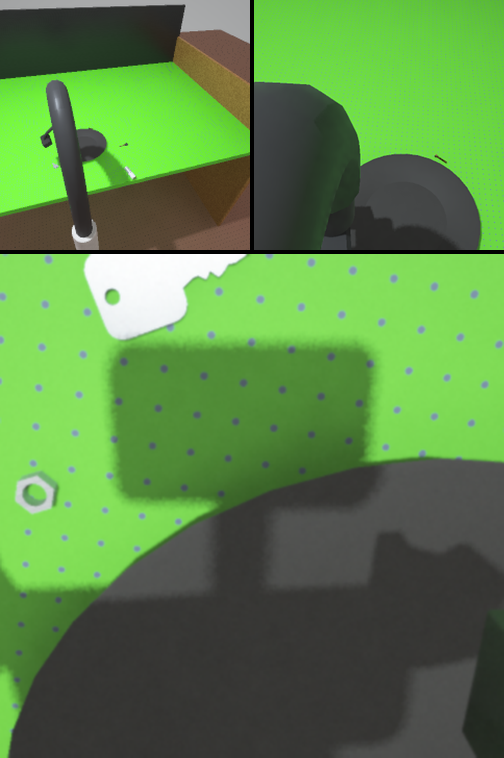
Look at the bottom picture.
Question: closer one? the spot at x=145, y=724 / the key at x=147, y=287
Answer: The key at x=147, y=287

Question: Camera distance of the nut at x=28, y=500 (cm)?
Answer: 15.7 cm

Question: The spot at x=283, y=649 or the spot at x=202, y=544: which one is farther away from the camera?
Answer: The spot at x=283, y=649

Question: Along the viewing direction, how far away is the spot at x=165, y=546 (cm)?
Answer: 15.1 cm

